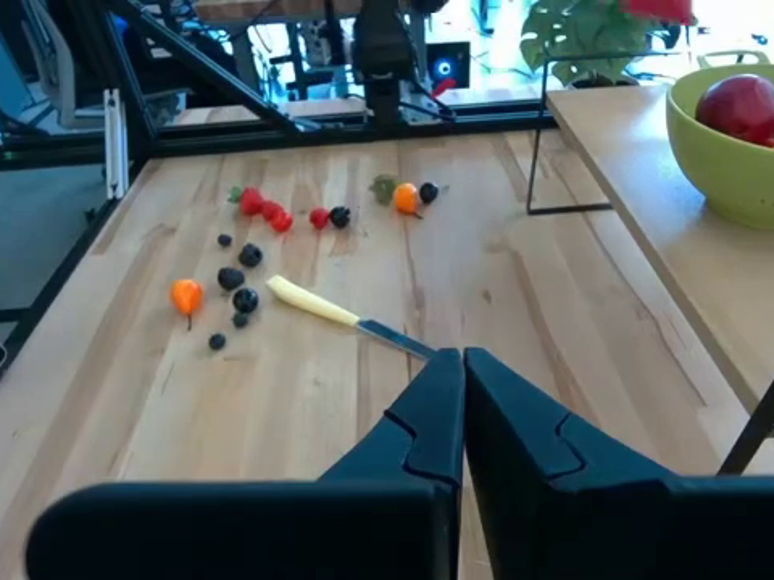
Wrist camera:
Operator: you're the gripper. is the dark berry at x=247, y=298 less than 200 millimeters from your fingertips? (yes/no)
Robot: no
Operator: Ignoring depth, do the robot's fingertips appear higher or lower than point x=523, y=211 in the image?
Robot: lower
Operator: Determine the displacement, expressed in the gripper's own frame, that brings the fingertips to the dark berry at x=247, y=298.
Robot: left by 178 millimeters; down by 130 millimeters; forward by 370 millimeters
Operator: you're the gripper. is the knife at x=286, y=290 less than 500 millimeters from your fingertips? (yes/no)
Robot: yes
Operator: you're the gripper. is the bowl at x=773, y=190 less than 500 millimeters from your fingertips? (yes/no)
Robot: yes
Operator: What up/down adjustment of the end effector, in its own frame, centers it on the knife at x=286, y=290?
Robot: down by 128 millimeters
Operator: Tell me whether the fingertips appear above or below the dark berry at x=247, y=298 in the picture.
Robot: below
